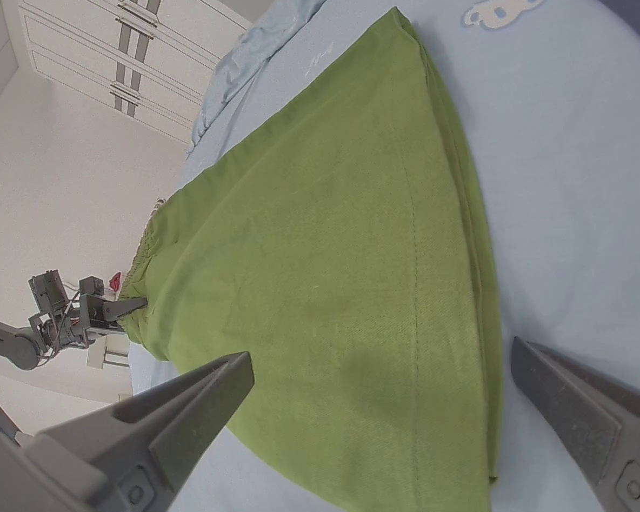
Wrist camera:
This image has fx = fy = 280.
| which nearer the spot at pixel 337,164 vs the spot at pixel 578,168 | The spot at pixel 578,168. |
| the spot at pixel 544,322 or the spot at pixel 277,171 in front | The spot at pixel 544,322. |
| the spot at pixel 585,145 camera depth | 62 mm. |
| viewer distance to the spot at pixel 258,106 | 429 mm. |
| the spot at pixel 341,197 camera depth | 137 mm. |
